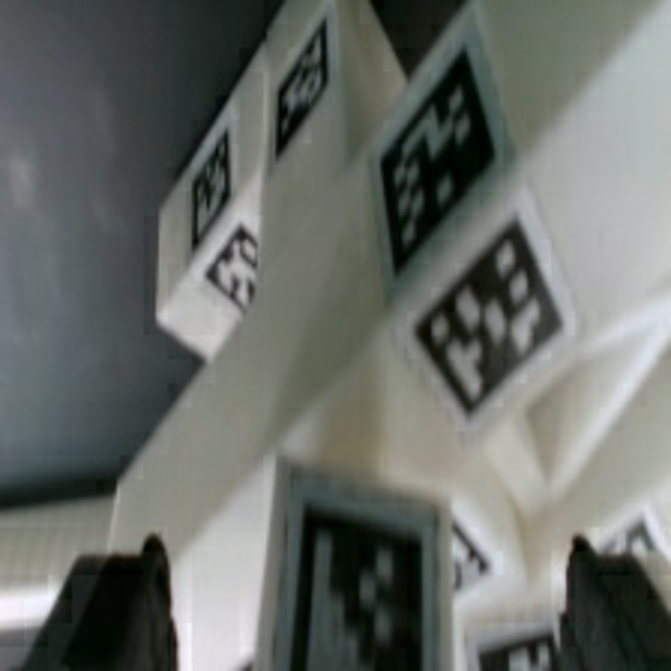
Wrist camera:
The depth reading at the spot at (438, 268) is 0.078 meters.
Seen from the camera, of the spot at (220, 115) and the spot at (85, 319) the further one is the spot at (85, 319).
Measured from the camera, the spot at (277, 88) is 0.145 meters away.
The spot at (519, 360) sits 0.087 meters from the camera.
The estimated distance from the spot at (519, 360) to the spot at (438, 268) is 0.021 meters.
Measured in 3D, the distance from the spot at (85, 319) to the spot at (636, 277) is 0.218 meters.
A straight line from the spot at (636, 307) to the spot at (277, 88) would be 0.101 meters long.
